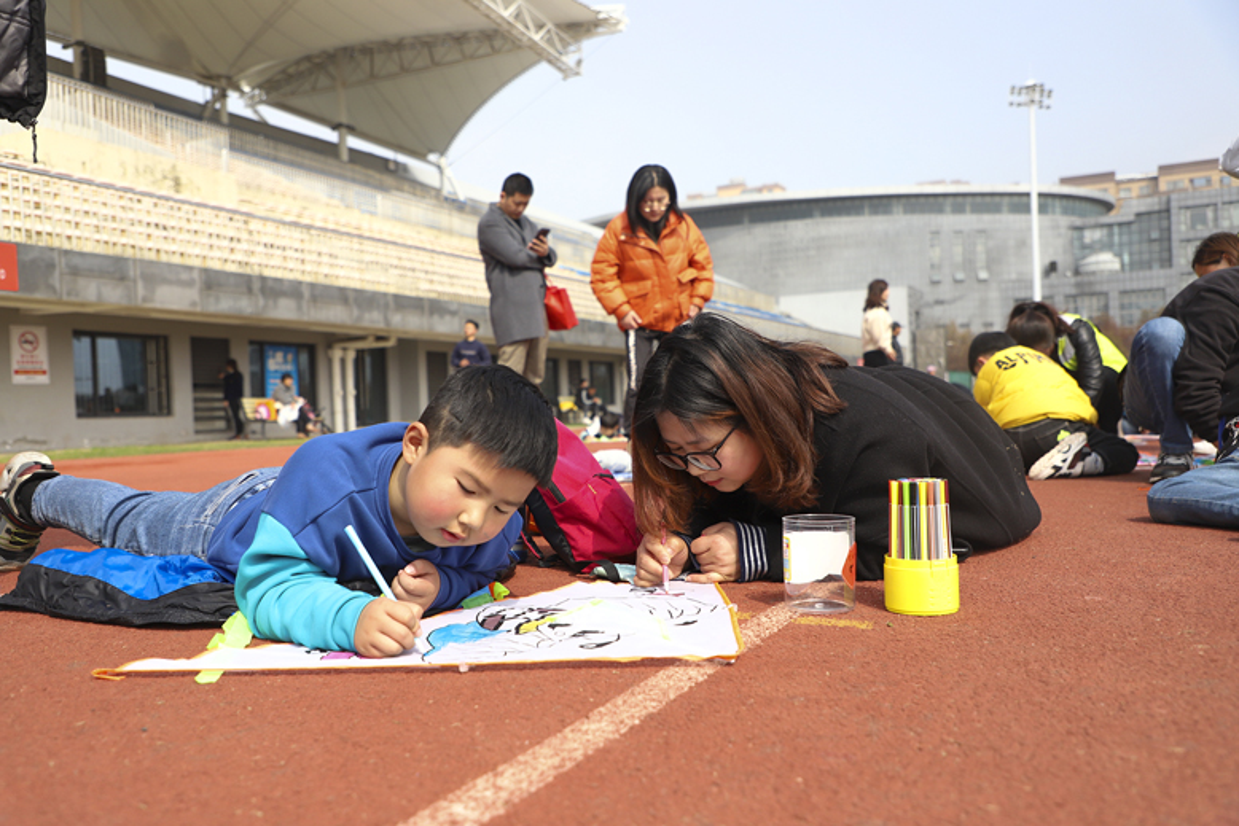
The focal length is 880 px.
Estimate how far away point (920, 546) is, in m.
2.23
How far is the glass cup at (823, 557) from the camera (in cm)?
234.2
